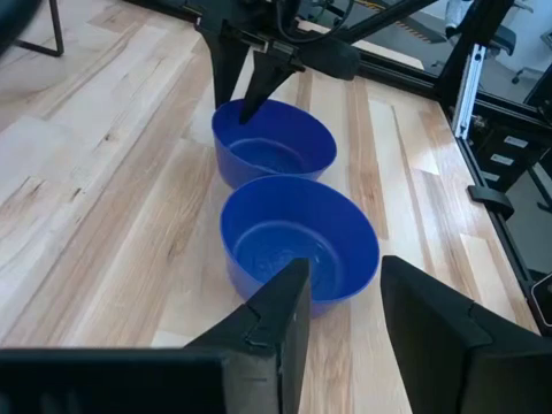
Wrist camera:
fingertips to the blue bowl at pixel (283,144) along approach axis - 12 inches
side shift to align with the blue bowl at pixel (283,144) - left 2 inches
